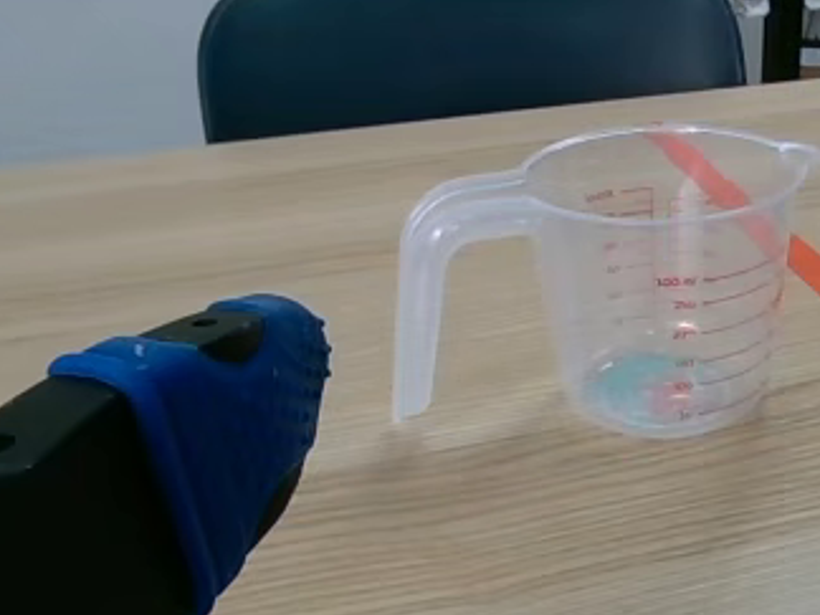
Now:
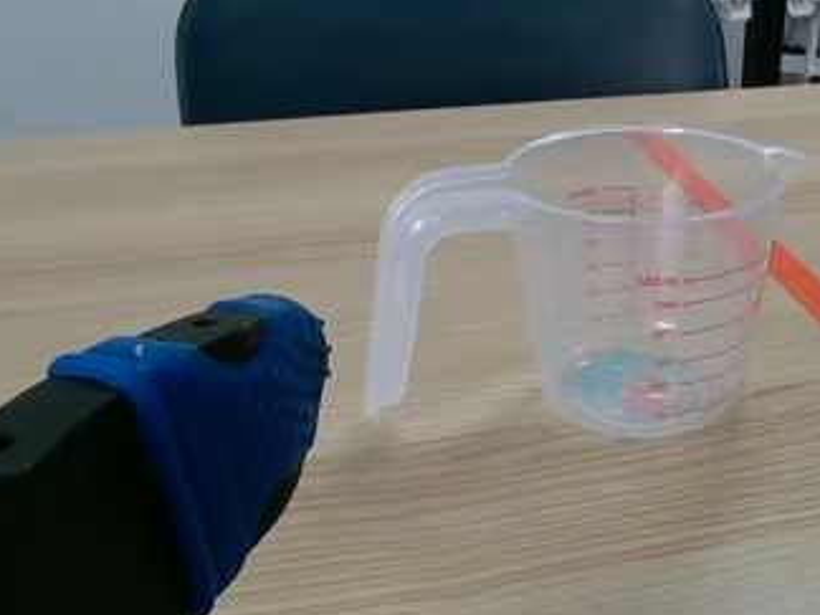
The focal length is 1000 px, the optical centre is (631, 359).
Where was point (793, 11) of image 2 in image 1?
[811, 4]
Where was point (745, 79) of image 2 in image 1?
[764, 75]
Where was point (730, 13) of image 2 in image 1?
[747, 9]
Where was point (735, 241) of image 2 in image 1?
[754, 238]
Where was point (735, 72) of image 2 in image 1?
[753, 68]
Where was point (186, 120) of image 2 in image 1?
[210, 138]
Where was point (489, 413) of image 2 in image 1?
[514, 419]
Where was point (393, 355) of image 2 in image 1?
[417, 364]
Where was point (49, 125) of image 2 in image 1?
[80, 148]
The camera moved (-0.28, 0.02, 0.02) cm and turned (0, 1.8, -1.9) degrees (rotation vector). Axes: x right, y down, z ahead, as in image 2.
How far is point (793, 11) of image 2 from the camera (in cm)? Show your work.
Same point in image 1: (811, 4)
Lens distortion: small
Without the rotation = (811, 4) rotated by (0, -1.8, 1.9) degrees = (790, 11)
Disparity in x = 790 - 793 = -3 px, too small to triangulate
Estimated depth ~ 209.2 cm
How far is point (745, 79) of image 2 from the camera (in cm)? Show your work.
Same point in image 1: (764, 75)
Lens distortion: small
Without the rotation = (764, 75) rotated by (0, -1.8, 1.9) degrees = (741, 80)
Disparity in x = 741 - 745 = -4 px, too small to triangulate
Estimated depth ~ 218.9 cm
